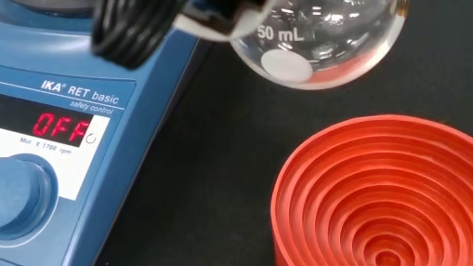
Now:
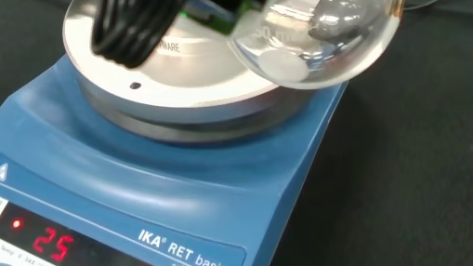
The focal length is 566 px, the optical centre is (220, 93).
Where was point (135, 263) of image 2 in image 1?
[39, 107]
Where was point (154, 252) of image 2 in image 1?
[56, 96]
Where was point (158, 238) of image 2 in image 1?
[59, 84]
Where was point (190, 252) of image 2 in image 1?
[87, 91]
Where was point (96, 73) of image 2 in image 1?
out of view
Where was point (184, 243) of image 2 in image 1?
[82, 84]
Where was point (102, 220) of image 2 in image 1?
[9, 79]
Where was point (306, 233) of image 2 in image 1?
[212, 97]
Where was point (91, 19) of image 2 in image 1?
out of view
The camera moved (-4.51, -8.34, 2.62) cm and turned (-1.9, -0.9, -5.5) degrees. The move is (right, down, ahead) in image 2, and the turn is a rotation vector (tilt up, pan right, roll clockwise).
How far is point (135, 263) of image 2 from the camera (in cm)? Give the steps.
Match in image 1: (39, 107)
Lens distortion: small
Without the rotation = (39, 107) rotated by (1.9, 0.9, 5.5) degrees = (49, 71)
Parallax in y = 71 - 263 = -192 px
Pixels from centre = 71 - 93 = -22 px
Depth = (focal length × move down - pixels from centre × move ahead) / parallax = (566 × (-8.34) - (-22) × 2.62) / (-192) = (-4720.44 - (-57.64)) / (-192) = -4662.8 / (-192) = 24.3 cm
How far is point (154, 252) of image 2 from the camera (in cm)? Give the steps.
Match in image 1: (56, 96)
Lens distortion: small
Without the rotation = (56, 96) rotated by (1.9, 0.9, 5.5) degrees = (67, 62)
Parallax in y = 62 - 252 = -190 px
Pixels from centre = 62 - 93 = -31 px
Depth = (focal length × move down - pixels from centre × move ahead) / parallax = (566 × (-8.34) - (-31) × 2.62) / (-190) = (-4720.44 - (-81.22)) / (-190) = -4639.22 / (-190) = 24.4 cm
